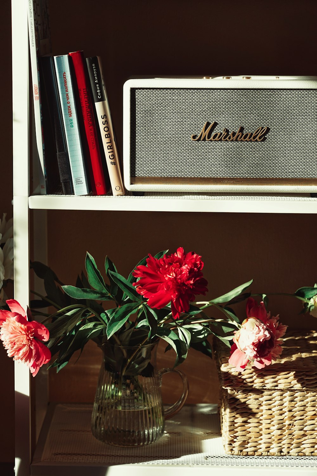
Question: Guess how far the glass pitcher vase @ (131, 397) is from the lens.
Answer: Approx. 117.1cm

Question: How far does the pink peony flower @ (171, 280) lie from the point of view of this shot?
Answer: Approx. 101.6cm

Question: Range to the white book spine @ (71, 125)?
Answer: Approx. 110.4cm

